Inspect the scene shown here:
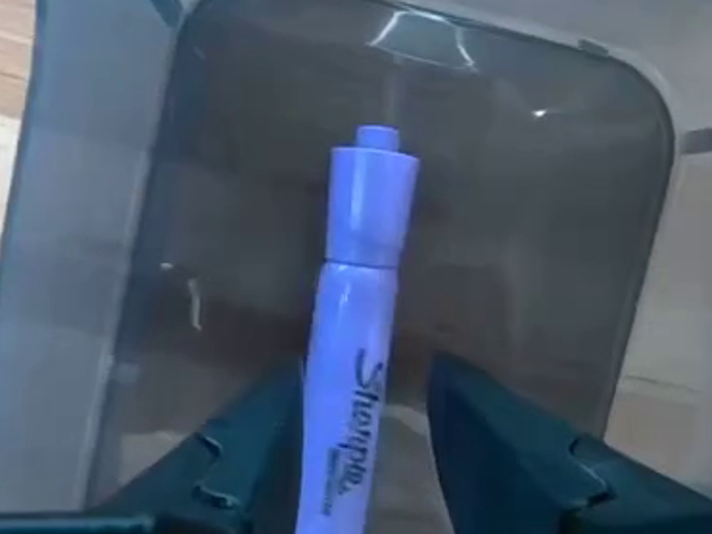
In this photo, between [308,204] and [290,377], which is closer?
[290,377]

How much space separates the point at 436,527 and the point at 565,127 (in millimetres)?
99

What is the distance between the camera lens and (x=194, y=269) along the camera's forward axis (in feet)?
0.46

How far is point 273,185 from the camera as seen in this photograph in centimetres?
14.1

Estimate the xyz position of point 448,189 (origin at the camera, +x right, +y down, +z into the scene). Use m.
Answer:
(0.021, -0.018, 0.146)

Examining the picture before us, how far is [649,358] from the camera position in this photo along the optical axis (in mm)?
154

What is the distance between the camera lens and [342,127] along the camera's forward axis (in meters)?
0.14

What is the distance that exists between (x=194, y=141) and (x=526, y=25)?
3.12 inches

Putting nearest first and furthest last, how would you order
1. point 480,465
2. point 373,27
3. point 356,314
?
point 480,465 → point 356,314 → point 373,27

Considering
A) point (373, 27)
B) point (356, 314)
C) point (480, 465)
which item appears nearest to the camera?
point (480, 465)

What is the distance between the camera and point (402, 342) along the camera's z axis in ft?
0.48

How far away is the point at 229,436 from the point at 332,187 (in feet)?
0.21

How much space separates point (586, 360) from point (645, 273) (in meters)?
0.03

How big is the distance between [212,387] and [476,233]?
71 mm

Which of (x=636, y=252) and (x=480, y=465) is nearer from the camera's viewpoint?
(x=480, y=465)

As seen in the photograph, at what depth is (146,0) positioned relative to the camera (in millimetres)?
136

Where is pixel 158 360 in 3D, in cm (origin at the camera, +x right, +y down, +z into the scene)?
(-4.6, 2.1, 14.0)

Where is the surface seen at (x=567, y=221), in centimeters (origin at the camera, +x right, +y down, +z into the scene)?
(4.9, -1.0, 14.9)

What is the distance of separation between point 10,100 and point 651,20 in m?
0.14

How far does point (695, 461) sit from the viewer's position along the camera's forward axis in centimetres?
15.5

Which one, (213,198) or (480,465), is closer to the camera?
(480,465)

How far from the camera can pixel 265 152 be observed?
0.460ft

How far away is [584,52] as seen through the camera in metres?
0.14
